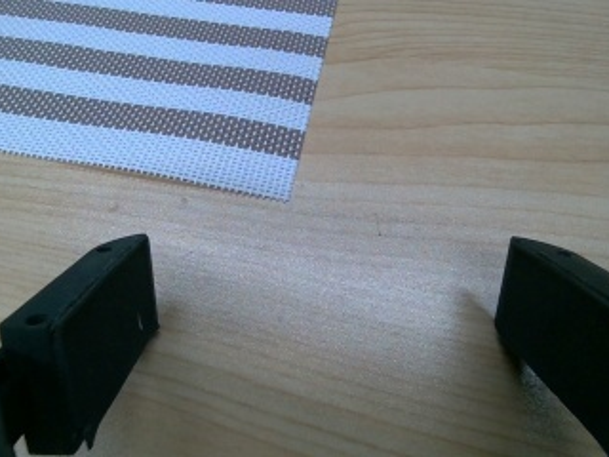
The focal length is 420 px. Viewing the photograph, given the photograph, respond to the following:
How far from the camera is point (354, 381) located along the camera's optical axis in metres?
0.10

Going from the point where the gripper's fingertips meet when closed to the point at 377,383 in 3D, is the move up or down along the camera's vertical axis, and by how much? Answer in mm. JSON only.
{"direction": "down", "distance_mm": 29}

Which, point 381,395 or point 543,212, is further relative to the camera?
point 543,212

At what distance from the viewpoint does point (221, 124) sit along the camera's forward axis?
0.424 ft

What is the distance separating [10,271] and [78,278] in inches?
2.19

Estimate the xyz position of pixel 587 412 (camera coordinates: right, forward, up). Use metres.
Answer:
(0.045, 0.068, -0.030)

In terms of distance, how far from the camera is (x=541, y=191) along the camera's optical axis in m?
0.12

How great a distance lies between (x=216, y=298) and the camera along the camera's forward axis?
4.05 inches

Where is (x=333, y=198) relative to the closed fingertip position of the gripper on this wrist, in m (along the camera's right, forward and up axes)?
(0.003, 0.005, 0.015)

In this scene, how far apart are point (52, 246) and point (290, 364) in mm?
71

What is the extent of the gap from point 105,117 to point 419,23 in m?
0.12

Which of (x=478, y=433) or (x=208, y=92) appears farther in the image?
(x=208, y=92)

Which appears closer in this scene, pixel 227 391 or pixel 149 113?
pixel 227 391

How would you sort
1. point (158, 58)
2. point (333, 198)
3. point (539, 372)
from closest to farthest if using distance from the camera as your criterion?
point (539, 372) → point (333, 198) → point (158, 58)

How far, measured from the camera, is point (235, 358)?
9.6 centimetres

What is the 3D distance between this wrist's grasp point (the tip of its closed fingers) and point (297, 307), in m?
0.02

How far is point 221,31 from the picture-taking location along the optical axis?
5.91 inches

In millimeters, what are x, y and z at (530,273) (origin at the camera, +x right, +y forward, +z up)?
(42, 79, -8)

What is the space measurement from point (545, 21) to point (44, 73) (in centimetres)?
18.4

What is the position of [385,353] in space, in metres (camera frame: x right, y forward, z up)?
(0.019, 0.098, -0.029)

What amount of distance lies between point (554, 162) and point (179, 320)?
11.8 centimetres

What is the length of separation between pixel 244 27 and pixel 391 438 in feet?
0.46

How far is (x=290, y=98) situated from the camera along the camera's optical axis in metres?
0.14

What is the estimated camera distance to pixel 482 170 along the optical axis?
12.5cm

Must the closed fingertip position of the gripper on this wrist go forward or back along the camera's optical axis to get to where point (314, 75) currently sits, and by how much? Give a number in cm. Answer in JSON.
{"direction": "forward", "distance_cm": 2.8}

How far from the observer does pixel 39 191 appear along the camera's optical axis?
0.12 m

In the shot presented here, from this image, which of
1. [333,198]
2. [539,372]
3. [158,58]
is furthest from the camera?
[158,58]
